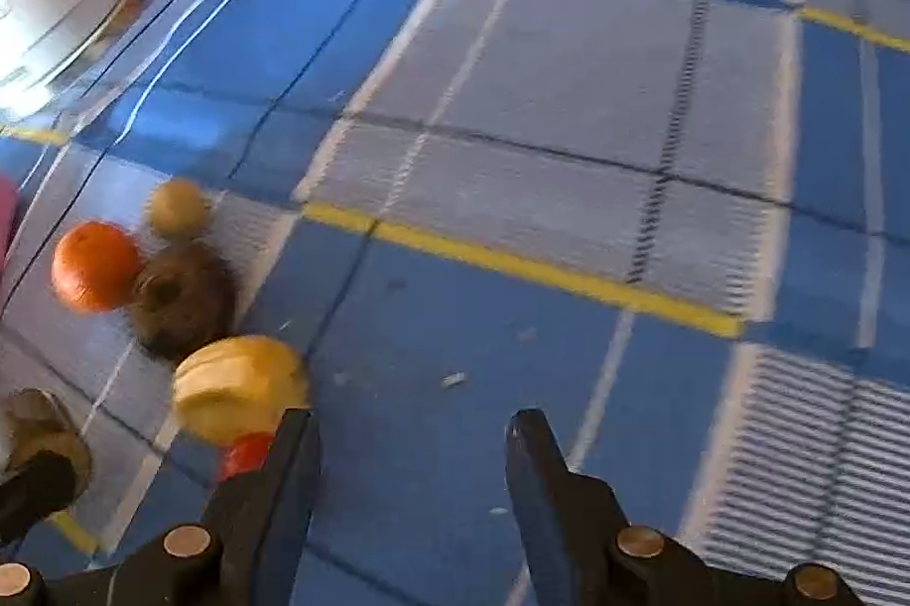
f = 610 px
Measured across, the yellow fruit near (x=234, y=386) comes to 3.0 centimetres.
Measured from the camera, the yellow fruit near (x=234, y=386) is 17.4 centimetres away.
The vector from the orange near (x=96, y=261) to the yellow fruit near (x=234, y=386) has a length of 9.0 centimetres.
